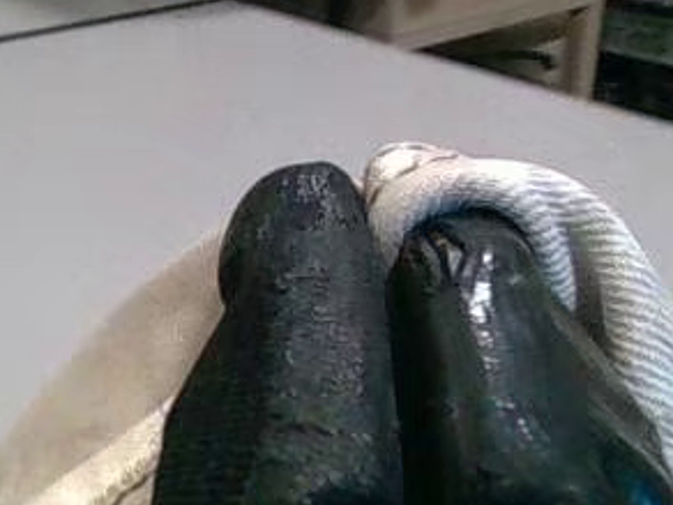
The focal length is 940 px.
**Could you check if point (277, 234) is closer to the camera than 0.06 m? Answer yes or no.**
No.

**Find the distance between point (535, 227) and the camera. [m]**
Approx. 0.085 m.

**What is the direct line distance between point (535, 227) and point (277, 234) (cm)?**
Approx. 2.4 cm.

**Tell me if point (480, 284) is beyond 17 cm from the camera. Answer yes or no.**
No.

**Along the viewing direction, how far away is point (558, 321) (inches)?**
Approx. 3.0 in.

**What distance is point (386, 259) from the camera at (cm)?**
Approx. 8.4 cm.

